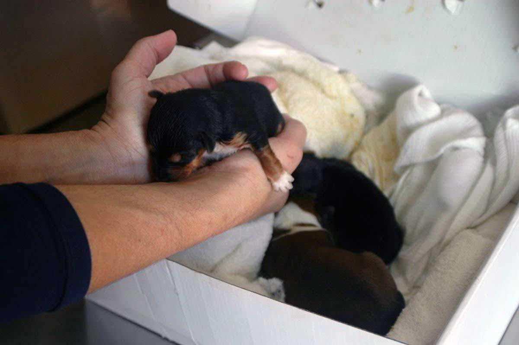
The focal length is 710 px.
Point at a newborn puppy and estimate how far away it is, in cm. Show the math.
Location: (213, 129)
Edge pixels: (147, 132), (283, 126)
Apparent size = √((283 - 147)² + (132 - 126)²) = 136 px
True size ≈ 13.5 cm
Depth = focal length · true size / apparent size = 710 · 13.5 / 136 = 70.5 cm
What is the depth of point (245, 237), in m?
0.757
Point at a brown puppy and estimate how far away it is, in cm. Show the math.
Location: (330, 274)
Edge pixels: (274, 234), (395, 321)
Apparent size = √((395 - 274)² + (321 - 234)²) = 149 px
True size ≈ 14.9 cm
Depth = focal length · true size / apparent size = 710 · 14.9 / 149 = 71.0 cm
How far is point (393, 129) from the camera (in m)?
0.922
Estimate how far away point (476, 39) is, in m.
0.880
